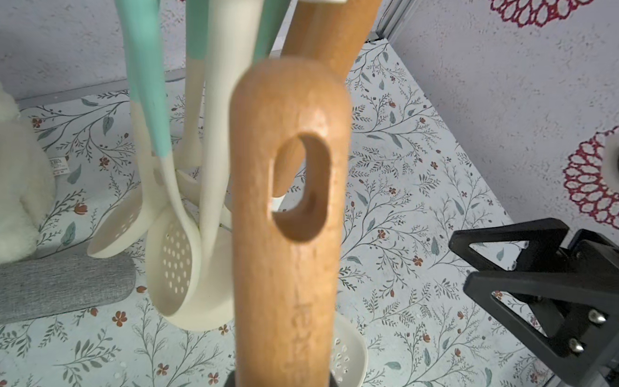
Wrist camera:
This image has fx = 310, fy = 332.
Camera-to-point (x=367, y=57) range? Its depth is about 0.705 metres.
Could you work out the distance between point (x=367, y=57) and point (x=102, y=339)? About 0.676 metres, straight-line.
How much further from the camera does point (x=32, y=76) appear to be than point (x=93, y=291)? Estimated 0.101 metres.
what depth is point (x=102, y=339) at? About 0.345 metres.
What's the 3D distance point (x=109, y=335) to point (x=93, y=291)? About 0.056 metres apart.
